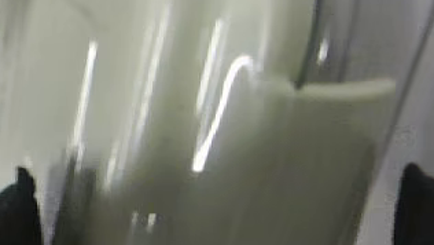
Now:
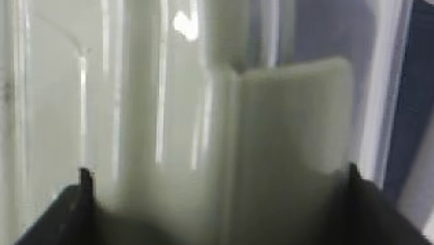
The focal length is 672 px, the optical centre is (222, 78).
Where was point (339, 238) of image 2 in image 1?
on the gripper
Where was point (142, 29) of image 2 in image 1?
moved
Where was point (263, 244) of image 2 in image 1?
moved
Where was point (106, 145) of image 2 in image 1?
moved
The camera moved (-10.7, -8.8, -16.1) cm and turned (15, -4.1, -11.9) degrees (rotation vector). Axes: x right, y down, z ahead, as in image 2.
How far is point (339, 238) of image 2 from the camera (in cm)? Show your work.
Match in image 1: it moves with the camera, so can't triangulate
Estimated depth ≈ 10.7 cm
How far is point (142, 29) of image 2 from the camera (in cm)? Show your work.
Match in image 1: it moved, so can't triangulate
Estimated depth ≈ 9.5 cm
